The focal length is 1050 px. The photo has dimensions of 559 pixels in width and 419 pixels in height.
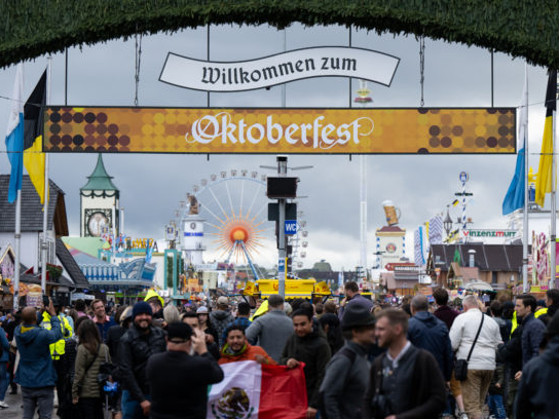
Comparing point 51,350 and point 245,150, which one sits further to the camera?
point 245,150

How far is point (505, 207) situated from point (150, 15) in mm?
22012

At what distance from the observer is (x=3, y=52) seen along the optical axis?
12.9 metres

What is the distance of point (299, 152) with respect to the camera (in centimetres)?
1909

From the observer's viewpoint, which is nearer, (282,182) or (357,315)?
(357,315)

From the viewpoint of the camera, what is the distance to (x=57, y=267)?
163ft

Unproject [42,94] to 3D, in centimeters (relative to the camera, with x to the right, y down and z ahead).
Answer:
(-676, -327, 2991)

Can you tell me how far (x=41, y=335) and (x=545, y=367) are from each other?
7.92m

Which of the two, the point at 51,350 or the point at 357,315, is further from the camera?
the point at 51,350

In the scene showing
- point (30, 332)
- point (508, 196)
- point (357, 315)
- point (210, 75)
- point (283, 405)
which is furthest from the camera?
point (508, 196)

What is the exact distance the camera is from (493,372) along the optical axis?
14.0 metres

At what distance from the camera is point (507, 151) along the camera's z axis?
18781 mm

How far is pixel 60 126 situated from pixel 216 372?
1188 centimetres

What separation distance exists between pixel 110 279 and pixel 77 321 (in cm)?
4527

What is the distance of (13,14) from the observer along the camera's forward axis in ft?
42.8

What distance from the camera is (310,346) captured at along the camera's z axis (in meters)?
10.8

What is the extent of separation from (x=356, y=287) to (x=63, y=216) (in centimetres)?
4356

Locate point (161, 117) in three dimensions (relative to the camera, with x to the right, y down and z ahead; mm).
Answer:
(-2159, -1688, 19205)

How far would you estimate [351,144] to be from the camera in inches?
748

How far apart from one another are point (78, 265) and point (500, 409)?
1919 inches

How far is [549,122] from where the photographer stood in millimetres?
27320

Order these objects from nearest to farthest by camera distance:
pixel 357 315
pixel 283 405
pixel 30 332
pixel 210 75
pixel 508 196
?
pixel 357 315 < pixel 283 405 < pixel 30 332 < pixel 210 75 < pixel 508 196

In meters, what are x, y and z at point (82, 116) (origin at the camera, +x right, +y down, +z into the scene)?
(-3.63, -1.72, 19.33)
